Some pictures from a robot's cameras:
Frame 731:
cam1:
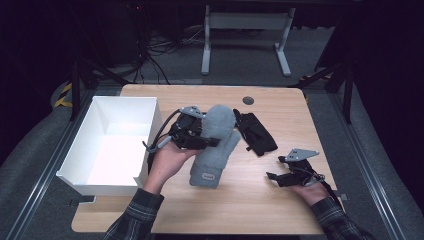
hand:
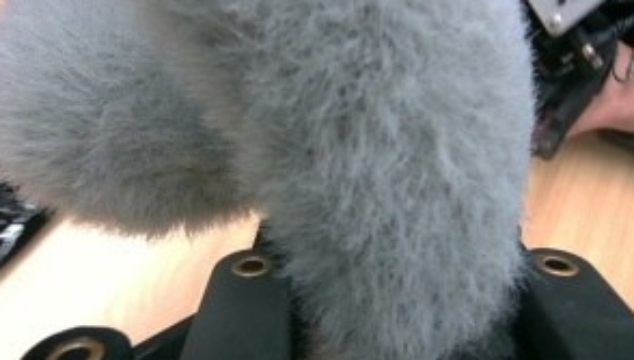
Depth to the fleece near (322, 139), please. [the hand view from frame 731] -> Roughly 6.5 cm
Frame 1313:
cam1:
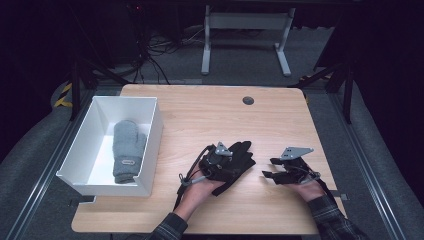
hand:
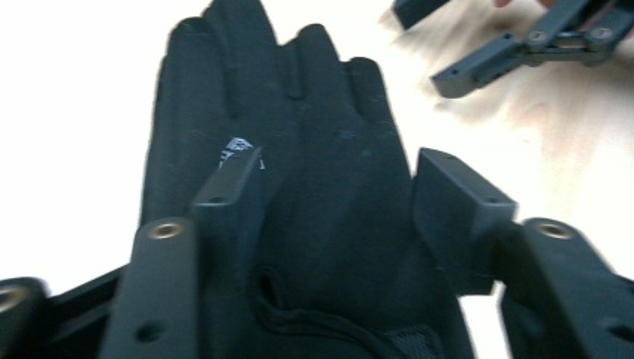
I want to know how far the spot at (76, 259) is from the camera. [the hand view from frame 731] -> Roughly 26.1 cm
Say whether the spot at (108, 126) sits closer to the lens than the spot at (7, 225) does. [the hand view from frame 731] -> Yes
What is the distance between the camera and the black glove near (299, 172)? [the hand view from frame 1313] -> Roughly 15.0 cm
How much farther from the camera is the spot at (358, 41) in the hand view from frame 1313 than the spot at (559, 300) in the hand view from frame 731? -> 13.9 cm
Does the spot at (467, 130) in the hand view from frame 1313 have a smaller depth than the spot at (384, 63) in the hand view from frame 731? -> No
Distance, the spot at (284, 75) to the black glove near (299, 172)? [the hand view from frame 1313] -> Roughly 6.2 cm
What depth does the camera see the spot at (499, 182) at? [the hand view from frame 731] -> Roughly 6.8 cm
